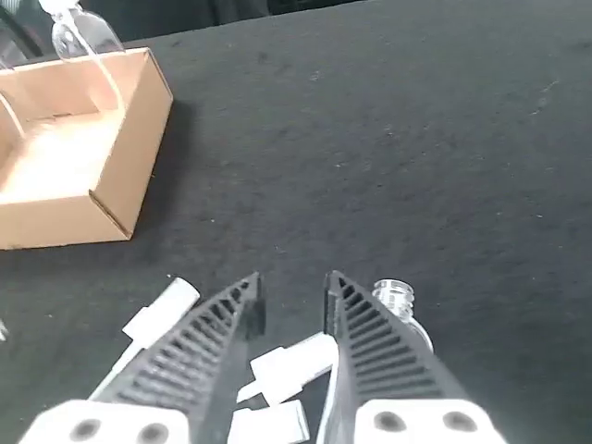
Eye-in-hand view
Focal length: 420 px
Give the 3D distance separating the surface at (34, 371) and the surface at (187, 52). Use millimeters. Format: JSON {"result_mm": 287}
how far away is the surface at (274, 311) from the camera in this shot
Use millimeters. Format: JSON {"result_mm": 231}
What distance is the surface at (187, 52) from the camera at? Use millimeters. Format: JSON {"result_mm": 390}
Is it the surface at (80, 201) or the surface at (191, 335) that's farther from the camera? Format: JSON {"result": "surface at (80, 201)"}
